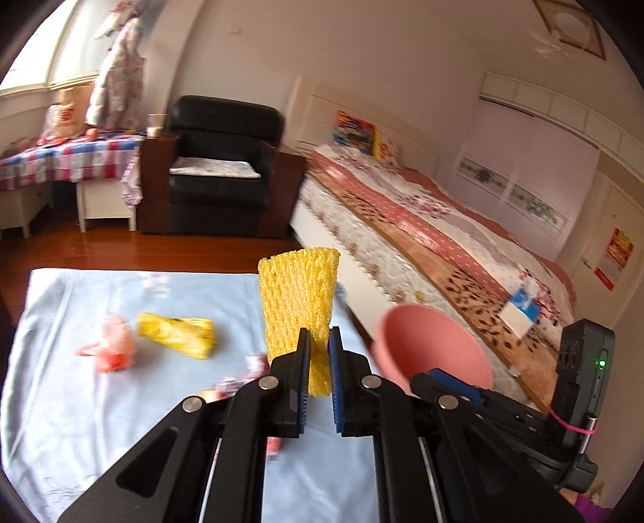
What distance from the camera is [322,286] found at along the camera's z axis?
0.125m

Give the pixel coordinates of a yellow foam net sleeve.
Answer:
[298,298]

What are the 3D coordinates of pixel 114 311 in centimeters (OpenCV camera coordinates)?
(-27.5, 5.1, 24.5)

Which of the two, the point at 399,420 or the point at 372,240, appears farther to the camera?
the point at 372,240

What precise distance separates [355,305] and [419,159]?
2109mm

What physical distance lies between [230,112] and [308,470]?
1.876 meters

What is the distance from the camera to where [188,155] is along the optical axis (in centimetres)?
130.4

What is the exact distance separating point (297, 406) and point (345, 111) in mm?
2158

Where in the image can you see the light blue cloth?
(101, 410)

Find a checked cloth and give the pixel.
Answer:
[60,157]

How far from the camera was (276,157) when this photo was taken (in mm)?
1222

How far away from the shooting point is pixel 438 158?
2544 millimetres

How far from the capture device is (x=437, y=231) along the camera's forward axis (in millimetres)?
765

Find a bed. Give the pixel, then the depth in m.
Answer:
(443, 241), 0.735 m

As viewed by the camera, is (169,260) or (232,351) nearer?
(232,351)

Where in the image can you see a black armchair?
(218, 193)

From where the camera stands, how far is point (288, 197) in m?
1.397

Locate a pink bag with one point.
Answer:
(115, 346)

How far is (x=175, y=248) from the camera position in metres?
1.155

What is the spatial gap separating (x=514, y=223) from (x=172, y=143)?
124.67 inches

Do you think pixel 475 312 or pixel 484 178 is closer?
pixel 475 312

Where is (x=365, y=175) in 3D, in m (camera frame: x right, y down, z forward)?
(0.234, -0.506, 1.201)

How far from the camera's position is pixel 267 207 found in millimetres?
1376
